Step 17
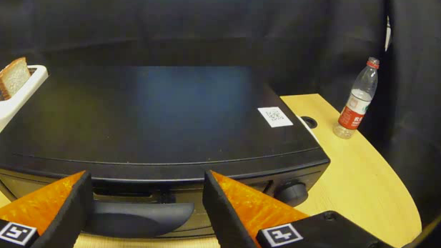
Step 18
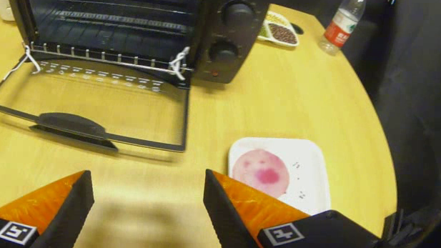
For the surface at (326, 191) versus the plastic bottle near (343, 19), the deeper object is the plastic bottle near (343, 19).
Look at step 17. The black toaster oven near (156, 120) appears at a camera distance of 21.3 cm.
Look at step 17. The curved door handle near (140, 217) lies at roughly 12.9 cm from the camera.
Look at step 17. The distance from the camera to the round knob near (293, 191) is 20.0 cm.
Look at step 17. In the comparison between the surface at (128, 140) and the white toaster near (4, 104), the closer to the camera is the surface at (128, 140).
